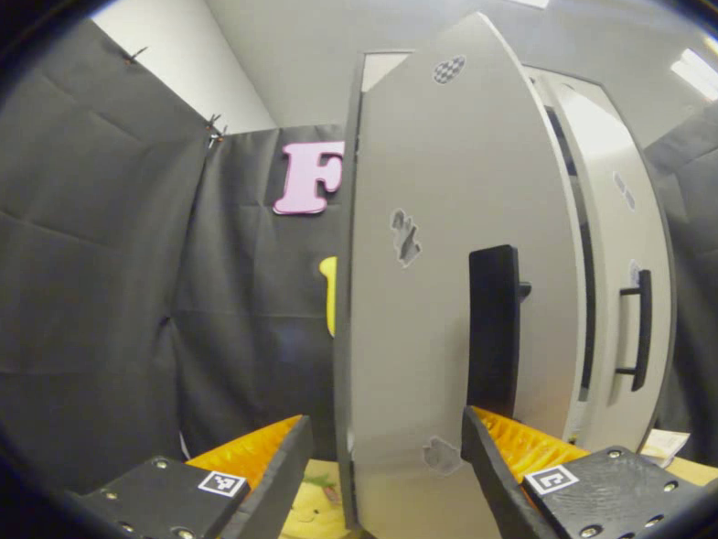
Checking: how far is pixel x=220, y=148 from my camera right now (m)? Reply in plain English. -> 1.117 m or so.
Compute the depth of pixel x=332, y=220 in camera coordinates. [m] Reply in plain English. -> Its depth is about 1.073 m.
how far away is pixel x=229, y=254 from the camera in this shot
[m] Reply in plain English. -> Depth: 1.019 m.
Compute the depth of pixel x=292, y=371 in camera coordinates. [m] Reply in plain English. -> The depth is 0.936 m.
